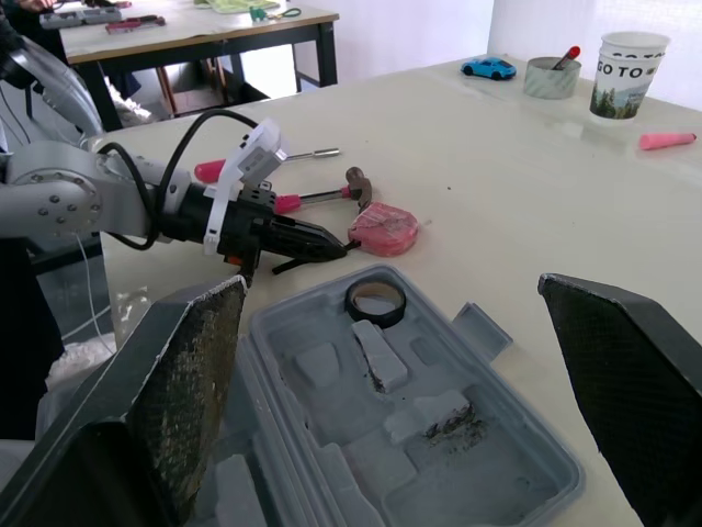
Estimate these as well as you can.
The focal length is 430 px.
Input: Range to the point at (316, 385)?
Output: 0.264 m
Input: hey which is further back, the point at (363, 396) or the point at (325, 503)
Output: the point at (363, 396)
Input: What is the Euclidean distance between the point at (442, 503) and the point at (216, 256)?
Output: 0.267 m
Input: What depth does the camera see the point at (442, 503) at?
Output: 0.209 m
Input: Judge whether the point at (275, 157) lies more than 0.77 m away from the camera. Write 1 for yes and 0 for no.
Output: 0
Input: Distance, the point at (316, 385) to the point at (404, 264)?
Output: 0.140 m
Input: Let me know the depth of the point at (404, 264).
Output: 0.363 m
Input: What depth would a depth sensor at the camera report for the point at (216, 256)?
Output: 0.380 m
